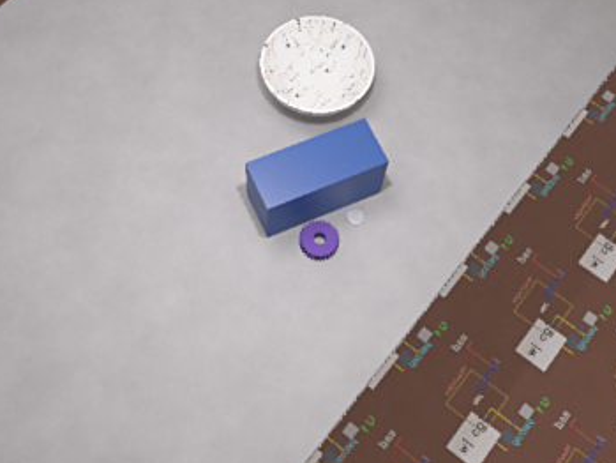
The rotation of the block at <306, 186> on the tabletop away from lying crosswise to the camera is 25°.
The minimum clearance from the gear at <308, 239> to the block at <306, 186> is 0.3 inches.
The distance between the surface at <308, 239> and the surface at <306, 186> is 3.3 inches.
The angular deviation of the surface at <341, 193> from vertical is 0°.
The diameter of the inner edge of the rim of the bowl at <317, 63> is 6.0 inches.
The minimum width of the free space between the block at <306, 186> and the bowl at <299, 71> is 1.6 inches.
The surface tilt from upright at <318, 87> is 90°.
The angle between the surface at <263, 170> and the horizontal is 0°.
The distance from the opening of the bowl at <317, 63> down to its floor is 2.2 inches.
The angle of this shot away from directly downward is 24°.
